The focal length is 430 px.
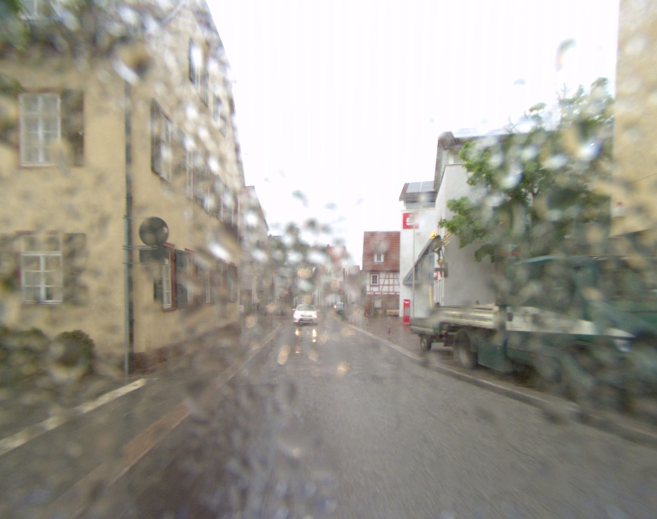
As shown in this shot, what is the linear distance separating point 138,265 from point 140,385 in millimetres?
2428

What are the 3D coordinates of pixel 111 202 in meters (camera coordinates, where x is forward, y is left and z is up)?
(8.71, 4.48, 1.15)

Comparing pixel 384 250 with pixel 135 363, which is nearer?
pixel 135 363

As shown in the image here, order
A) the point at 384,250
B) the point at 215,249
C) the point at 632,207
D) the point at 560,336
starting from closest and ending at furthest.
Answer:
the point at 560,336, the point at 632,207, the point at 215,249, the point at 384,250

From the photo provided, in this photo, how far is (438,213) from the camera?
28497mm

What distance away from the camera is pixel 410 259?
33675 mm

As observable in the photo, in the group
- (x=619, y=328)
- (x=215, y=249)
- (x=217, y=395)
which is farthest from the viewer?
(x=215, y=249)

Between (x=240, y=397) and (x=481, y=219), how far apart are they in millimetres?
13709

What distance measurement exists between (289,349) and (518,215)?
35.0 ft

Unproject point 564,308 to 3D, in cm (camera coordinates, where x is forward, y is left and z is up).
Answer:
(725, -383, -83)

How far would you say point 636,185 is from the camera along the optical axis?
11.7 meters

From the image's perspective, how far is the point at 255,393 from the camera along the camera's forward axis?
7709 mm

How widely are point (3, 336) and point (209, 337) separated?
20.7ft

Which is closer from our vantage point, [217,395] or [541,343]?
[541,343]

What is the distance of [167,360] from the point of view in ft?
31.9

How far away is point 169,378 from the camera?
892 cm

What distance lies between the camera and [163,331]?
9.69m

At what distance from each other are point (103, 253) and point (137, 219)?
1007 mm

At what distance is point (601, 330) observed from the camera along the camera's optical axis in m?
5.79

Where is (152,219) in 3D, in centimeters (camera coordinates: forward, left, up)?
(936, 389, 86)

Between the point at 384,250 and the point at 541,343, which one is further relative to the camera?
the point at 384,250

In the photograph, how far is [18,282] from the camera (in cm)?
860

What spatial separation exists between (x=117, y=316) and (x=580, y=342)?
323 inches
